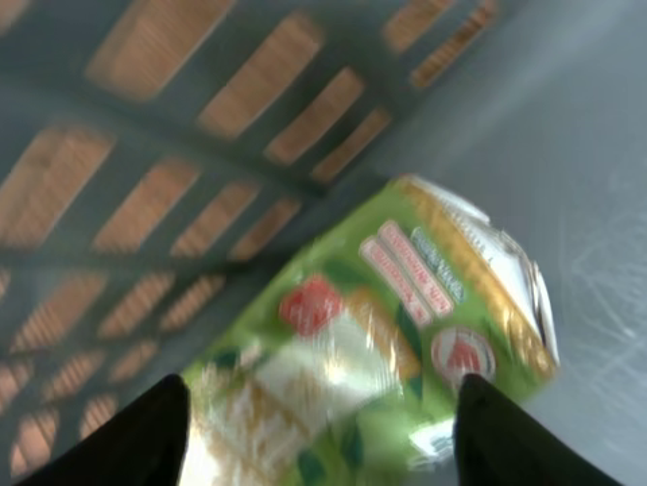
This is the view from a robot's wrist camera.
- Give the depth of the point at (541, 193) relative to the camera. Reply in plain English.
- The point at (541, 193) lies at roughly 12.9 cm from the camera.
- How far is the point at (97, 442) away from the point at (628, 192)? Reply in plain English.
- The vector from the point at (97, 442) to the point at (628, 192) has a length of 13.8 cm.
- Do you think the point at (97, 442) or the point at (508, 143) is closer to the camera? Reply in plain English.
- The nearer to the camera, of the point at (97, 442) and the point at (508, 143), is the point at (97, 442).
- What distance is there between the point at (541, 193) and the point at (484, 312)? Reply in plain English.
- Between the point at (541, 193) and the point at (484, 312), the distance is 4.8 cm.
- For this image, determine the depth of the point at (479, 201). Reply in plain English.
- From the lens, the point at (479, 201) is about 13.6 cm away.
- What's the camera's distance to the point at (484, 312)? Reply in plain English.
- The point at (484, 312) sits 10.3 cm from the camera.
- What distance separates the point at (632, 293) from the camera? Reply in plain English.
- Judging by eye, the point at (632, 293) is 12.2 cm from the camera.
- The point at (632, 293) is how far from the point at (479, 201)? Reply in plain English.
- The distance from the point at (479, 201) to the point at (632, 293) is 4.9 cm.
